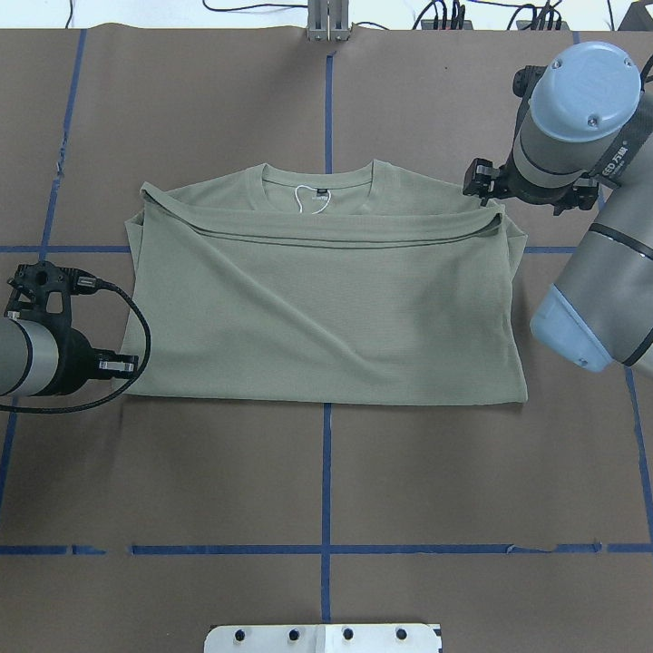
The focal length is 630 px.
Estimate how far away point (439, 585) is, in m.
0.74
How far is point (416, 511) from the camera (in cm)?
77.4
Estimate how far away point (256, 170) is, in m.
0.93
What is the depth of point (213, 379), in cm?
82.1
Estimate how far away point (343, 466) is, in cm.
79.2
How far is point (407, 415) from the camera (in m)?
0.82
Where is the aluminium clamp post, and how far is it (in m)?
(327, 19), 0.990 m
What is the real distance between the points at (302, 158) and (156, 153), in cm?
21.9
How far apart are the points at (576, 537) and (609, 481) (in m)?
0.08
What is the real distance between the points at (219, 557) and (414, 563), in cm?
23.3
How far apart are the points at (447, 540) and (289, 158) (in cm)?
58.1
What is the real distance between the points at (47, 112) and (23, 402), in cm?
45.7
